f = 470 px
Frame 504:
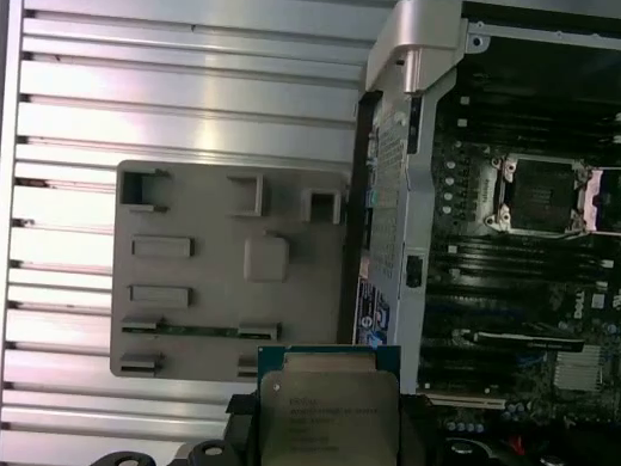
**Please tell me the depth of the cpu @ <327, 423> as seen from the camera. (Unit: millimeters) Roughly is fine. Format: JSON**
{"result_mm": 141}

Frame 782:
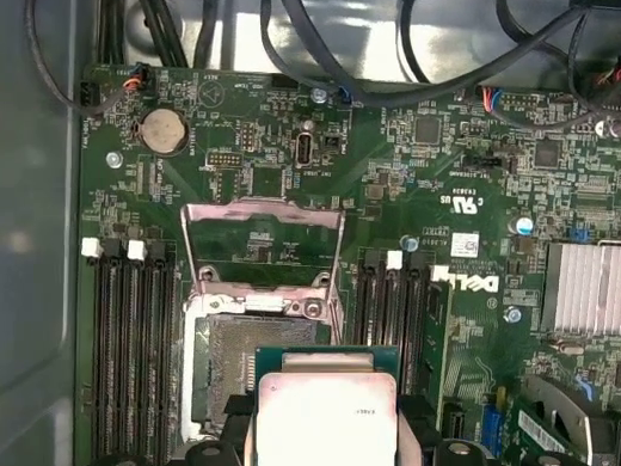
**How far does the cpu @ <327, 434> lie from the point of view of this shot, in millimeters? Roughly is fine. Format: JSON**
{"result_mm": 140}

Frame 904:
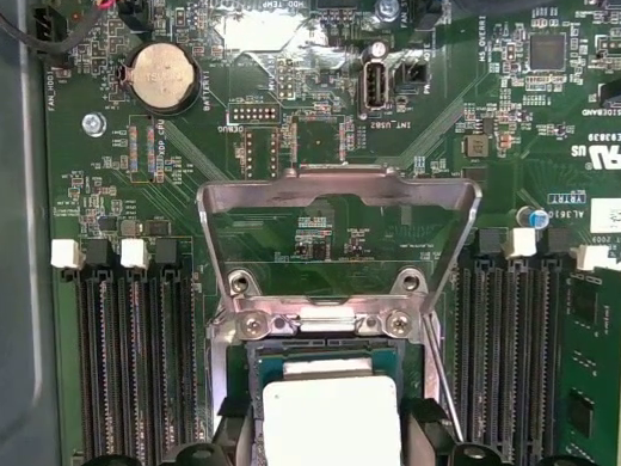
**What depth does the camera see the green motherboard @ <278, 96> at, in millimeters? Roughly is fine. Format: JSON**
{"result_mm": 153}

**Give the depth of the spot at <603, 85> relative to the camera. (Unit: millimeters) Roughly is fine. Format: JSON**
{"result_mm": 155}

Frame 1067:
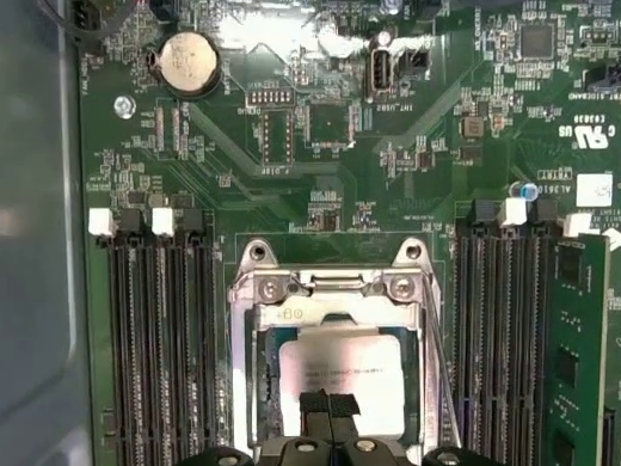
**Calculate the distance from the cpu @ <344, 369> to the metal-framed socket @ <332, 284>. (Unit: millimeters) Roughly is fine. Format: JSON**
{"result_mm": 30}

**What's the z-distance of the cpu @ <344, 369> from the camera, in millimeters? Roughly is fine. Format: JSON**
{"result_mm": 168}

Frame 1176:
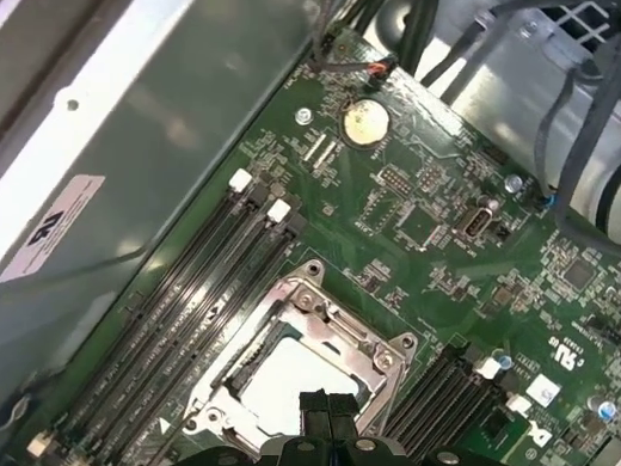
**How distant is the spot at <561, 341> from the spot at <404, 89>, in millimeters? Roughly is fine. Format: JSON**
{"result_mm": 141}

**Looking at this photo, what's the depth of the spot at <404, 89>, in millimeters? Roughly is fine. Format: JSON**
{"result_mm": 218}

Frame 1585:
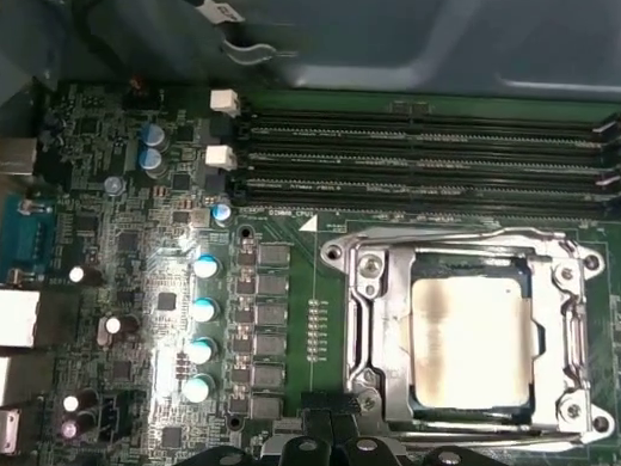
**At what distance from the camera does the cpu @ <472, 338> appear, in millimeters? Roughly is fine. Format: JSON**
{"result_mm": 162}

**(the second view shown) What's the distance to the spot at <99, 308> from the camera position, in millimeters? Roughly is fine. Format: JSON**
{"result_mm": 225}

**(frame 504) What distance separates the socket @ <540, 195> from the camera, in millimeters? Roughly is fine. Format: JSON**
{"result_mm": 448}

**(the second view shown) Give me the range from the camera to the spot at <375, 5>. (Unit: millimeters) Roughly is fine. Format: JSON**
{"result_mm": 235}

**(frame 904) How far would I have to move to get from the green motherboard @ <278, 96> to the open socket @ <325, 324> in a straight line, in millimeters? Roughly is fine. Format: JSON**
{"result_mm": 76}

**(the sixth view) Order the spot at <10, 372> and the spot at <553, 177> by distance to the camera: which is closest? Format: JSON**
{"result": "spot at <10, 372>"}

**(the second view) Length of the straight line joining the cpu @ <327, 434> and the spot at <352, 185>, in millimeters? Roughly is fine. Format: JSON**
{"result_mm": 121}

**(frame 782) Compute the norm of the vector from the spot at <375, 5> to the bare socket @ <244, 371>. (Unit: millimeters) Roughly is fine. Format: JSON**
{"result_mm": 192}

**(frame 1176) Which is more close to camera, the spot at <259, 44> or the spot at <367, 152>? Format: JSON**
{"result": "spot at <259, 44>"}

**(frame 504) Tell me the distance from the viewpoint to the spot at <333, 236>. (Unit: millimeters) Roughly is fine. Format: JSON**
{"result_mm": 454}

